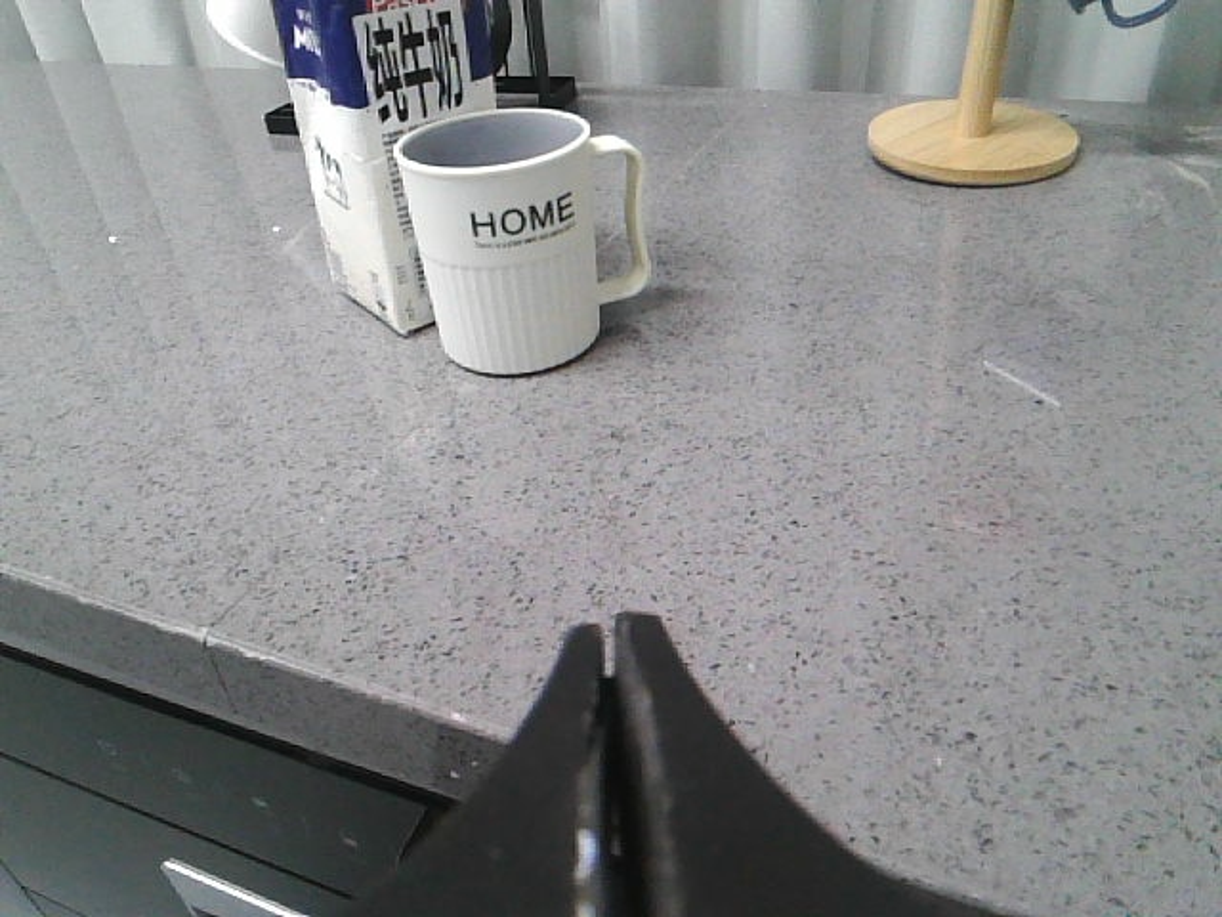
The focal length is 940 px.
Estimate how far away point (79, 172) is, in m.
0.716
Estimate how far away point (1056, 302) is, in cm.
44.3
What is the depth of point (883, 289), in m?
0.468
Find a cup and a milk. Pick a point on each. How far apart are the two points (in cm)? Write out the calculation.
Cup: at (514, 239), depth ≈ 38.1 cm
Milk: at (373, 163), depth ≈ 41.2 cm
Gap in the image plane ≈ 7.6 cm
Depth gap = 41.2 - 38.1 = 3.1 cm
Total distance = √(gap in the image plane² + depth gap²) = √(7.6² + 3.1²) = 8.2 cm
